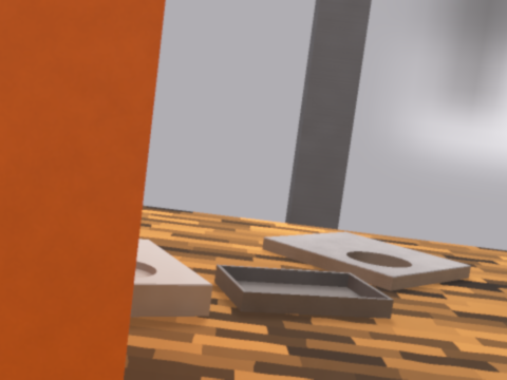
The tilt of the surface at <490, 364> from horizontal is 0°.
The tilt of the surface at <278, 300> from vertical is 0°.
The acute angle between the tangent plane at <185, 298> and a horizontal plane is 90°.
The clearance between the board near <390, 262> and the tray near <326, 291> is 3 centimeters.
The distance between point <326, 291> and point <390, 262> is 11 centimeters.
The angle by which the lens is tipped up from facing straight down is 83°.
